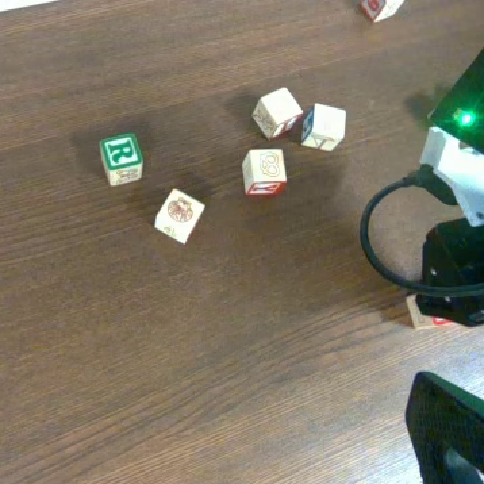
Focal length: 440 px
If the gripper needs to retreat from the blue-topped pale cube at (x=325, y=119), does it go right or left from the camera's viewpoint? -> left
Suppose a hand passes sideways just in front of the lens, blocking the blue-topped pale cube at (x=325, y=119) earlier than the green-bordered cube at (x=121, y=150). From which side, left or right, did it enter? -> right
